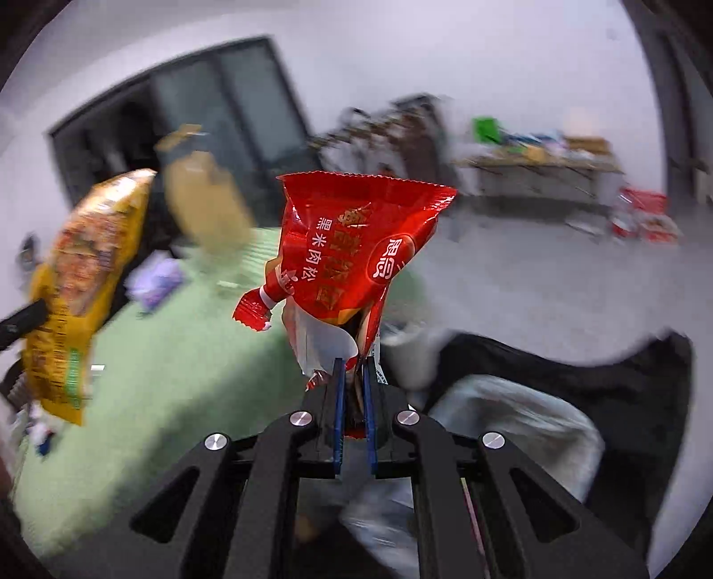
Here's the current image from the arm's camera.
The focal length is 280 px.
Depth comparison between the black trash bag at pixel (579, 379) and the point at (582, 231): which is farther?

the point at (582, 231)

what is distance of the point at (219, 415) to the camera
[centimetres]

22.1 cm

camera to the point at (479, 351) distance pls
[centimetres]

43.9 cm

